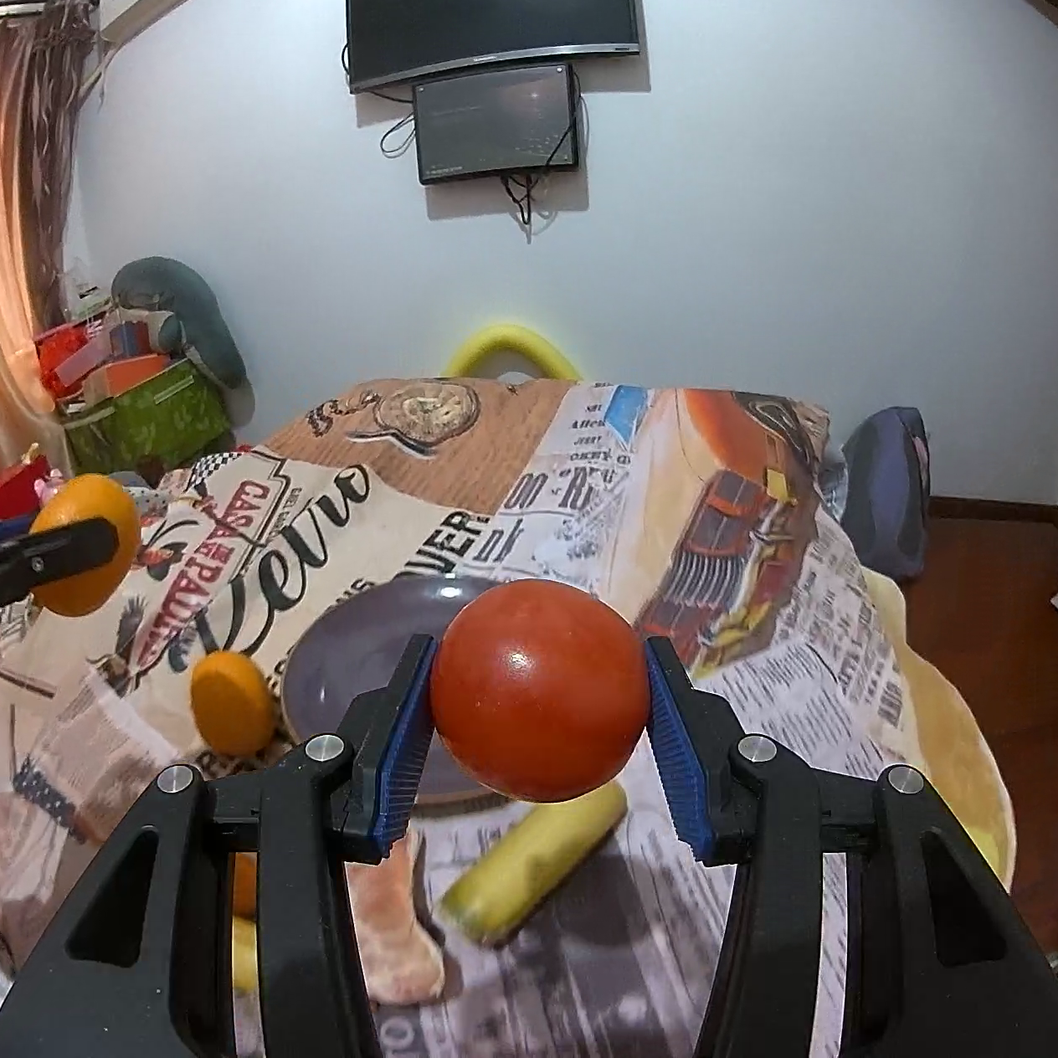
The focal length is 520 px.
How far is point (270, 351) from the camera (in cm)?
142.3
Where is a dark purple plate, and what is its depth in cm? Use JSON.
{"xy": [352, 648], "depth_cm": 33.8}
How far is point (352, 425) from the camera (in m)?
0.583
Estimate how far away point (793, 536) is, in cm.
42.1
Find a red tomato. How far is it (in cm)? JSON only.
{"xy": [539, 681], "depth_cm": 8.9}
